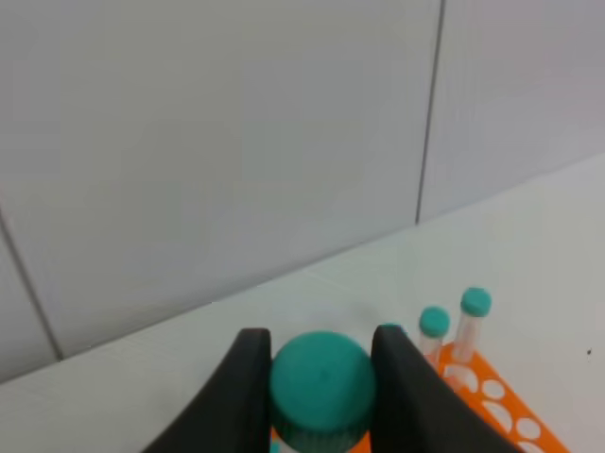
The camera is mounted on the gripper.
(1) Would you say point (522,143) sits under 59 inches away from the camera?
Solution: yes
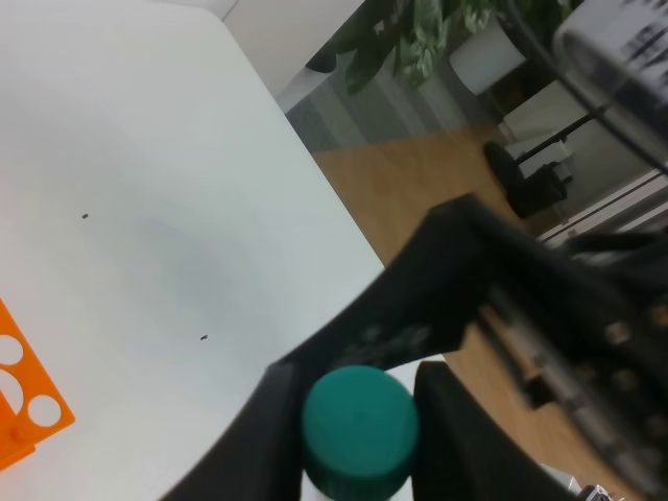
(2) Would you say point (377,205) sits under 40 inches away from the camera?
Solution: no
